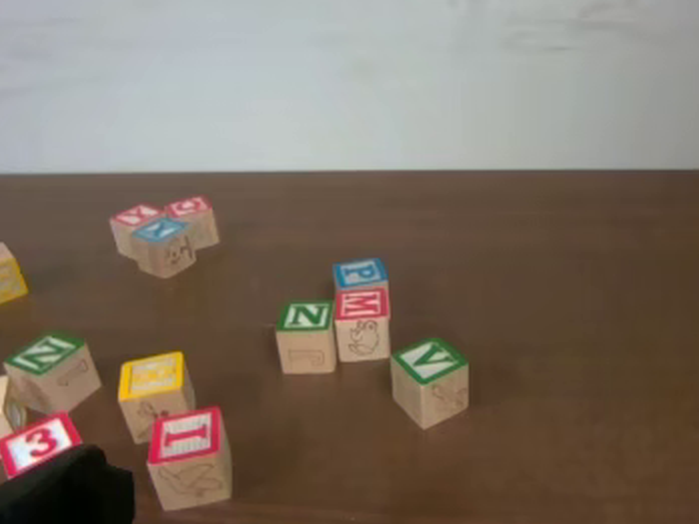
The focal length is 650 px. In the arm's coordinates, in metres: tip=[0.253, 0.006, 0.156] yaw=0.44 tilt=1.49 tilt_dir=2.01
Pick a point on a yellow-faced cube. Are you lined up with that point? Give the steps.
Yellow-faced cube: pixel (159, 397)
Where the gripper would land, going straight down: below the picture
Offset right in the picture ≈ -0.140 m
Offset up in the picture ≈ 0.177 m
Picture right, in the arm's axes = (cos(yaw), sin(yaw)) = (cos(0.44), sin(0.44)) = (0.905, 0.426)
Picture up, in the arm's axes = (-sin(yaw), cos(yaw)) = (-0.426, 0.905)
Move = offset right · picture right + offset up · picture up = -0.140 · (0.905, 0.426) + 0.177 · (-0.426, 0.905) = (-0.202, 0.101) m
New position = tip + move = (0.253, 0.006) + (-0.202, 0.101) = (0.051, 0.107) m
Distance to move = √((-0.202)² + 0.101²) = 0.226 m
Lined up (within 0.02 m)? 0.226 ≥ 0.02, so no
